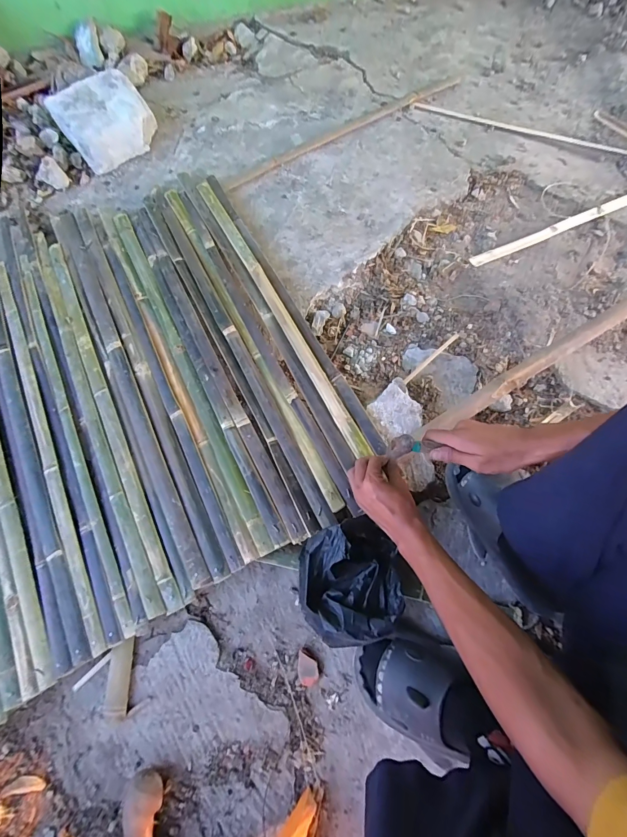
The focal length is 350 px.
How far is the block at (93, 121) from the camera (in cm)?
94.9
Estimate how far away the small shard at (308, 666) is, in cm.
58.1
